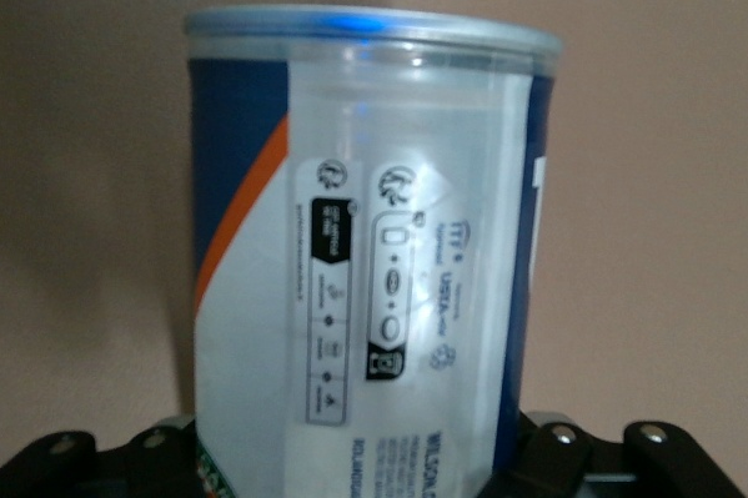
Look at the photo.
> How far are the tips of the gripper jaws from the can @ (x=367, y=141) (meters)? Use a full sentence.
From the end effector fingertips to the can @ (x=367, y=141) it is 0.110 m.
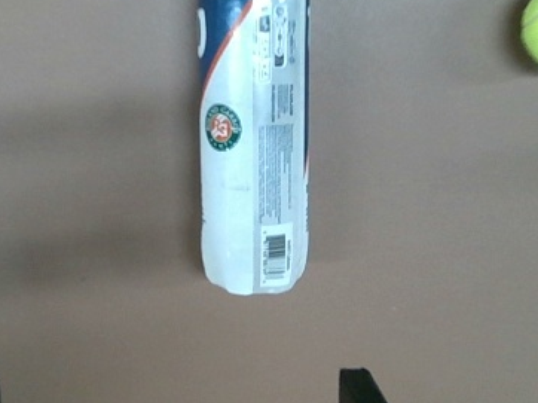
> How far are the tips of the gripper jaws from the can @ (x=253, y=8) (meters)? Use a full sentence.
From the end effector fingertips to the can @ (x=253, y=8) it is 0.236 m.
